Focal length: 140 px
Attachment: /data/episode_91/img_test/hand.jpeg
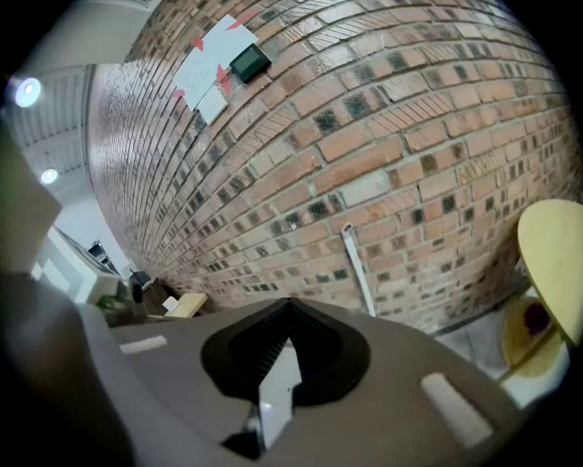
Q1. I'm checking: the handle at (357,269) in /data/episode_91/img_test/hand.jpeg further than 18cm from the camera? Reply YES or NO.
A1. YES.

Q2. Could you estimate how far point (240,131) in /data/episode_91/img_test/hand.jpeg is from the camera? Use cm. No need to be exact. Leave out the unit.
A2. 31

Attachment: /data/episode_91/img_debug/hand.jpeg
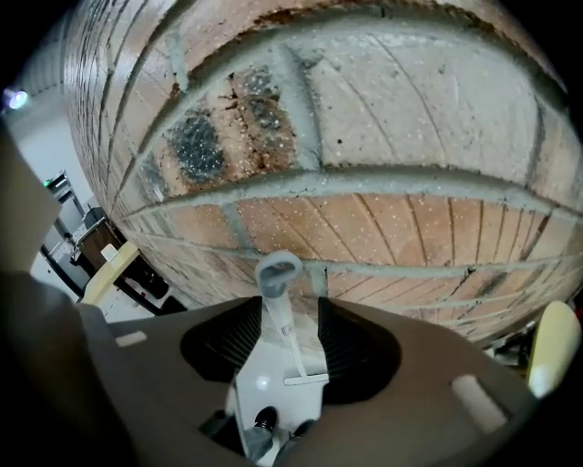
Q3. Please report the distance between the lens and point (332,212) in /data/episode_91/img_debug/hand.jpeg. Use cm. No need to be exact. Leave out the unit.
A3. 7

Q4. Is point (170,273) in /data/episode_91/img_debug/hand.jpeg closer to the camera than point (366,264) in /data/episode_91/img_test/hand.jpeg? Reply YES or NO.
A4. NO.

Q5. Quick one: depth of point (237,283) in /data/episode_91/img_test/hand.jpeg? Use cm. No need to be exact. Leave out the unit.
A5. 67

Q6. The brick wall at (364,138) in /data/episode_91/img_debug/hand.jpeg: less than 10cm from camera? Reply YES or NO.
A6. YES.

